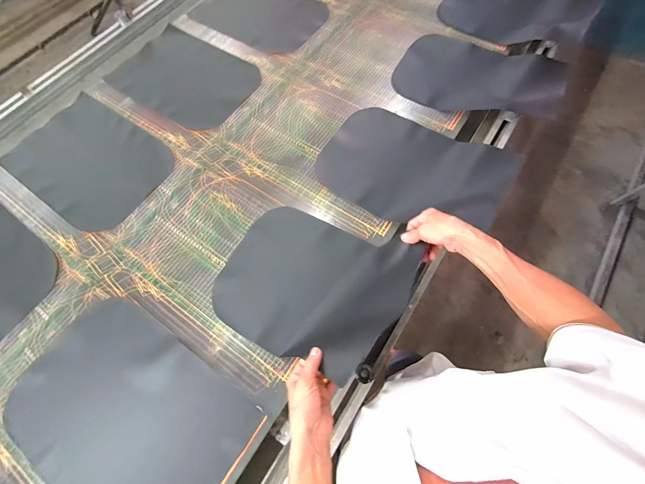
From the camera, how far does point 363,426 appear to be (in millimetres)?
379

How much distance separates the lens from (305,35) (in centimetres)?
95.2

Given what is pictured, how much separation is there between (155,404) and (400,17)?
4.388ft

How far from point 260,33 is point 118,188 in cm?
73.5

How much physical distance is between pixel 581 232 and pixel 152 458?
1.83 meters

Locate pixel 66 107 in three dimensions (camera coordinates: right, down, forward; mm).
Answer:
(-775, -408, 826)

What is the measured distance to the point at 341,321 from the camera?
1.970 ft

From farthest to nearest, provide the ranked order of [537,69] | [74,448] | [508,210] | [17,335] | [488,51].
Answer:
[508,210]
[488,51]
[537,69]
[17,335]
[74,448]

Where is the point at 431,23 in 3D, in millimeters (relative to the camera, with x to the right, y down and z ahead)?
(362, -728, 909)

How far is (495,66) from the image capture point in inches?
32.38

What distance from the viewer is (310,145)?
771mm

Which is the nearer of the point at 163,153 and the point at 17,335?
the point at 17,335

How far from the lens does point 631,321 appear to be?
1.18 m

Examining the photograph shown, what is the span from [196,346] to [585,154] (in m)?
1.93

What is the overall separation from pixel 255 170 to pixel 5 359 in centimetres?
68.2

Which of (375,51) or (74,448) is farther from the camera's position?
(375,51)

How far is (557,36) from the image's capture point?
0.84 m

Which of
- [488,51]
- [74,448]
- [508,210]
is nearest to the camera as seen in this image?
[74,448]

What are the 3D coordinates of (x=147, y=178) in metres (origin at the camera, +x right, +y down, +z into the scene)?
(-0.492, -0.179, 0.766)

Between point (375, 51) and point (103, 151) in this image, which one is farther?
point (375, 51)

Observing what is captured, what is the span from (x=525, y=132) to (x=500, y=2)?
2.087 feet

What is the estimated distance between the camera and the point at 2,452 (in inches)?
21.01

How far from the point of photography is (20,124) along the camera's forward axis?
78.3 centimetres
